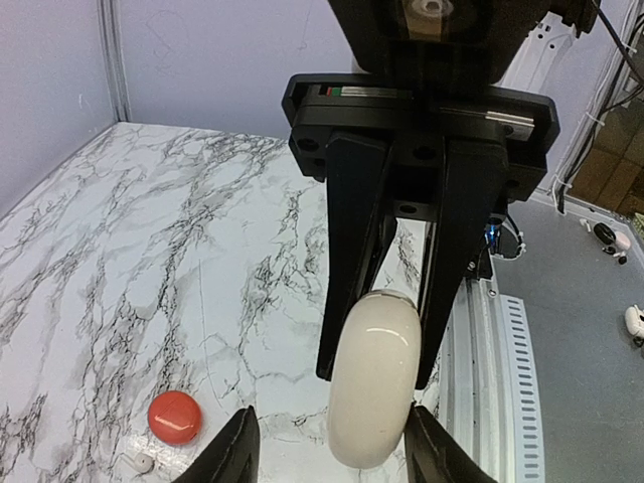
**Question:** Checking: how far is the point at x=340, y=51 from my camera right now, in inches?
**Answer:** The estimated depth of the point at x=340, y=51 from the camera is 21 in.

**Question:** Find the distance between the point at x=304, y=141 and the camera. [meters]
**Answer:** Measured from the camera, the point at x=304, y=141 is 0.12 m away.

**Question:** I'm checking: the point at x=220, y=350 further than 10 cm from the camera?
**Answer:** yes

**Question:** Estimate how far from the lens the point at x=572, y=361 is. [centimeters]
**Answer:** Relative to the camera, the point at x=572, y=361 sits at a depth of 34 cm.

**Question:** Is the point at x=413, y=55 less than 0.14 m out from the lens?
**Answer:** yes

